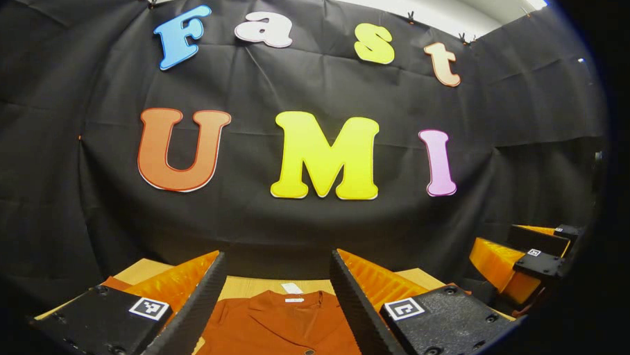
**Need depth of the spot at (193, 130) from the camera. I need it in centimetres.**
It's roughly 58.1cm from the lens.

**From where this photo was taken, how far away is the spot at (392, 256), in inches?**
The depth is 29.5in.

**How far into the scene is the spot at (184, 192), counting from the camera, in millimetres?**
Close to 580mm.

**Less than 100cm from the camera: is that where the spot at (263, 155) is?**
Yes.

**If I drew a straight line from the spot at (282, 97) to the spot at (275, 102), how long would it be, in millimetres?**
My estimate is 29mm.

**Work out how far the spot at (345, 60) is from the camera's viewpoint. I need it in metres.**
It's roughly 0.693m from the lens.

